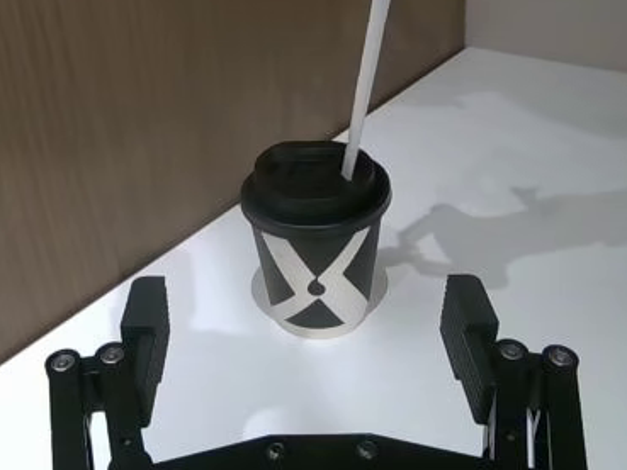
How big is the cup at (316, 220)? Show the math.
Physical span ≈ 12.2 cm
Edge pixels: (316, 141), (316, 336)
Span in pixels = 336 - 141 = 195 px
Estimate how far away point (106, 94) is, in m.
0.44
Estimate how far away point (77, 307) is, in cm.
46.7
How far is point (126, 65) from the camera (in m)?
0.45
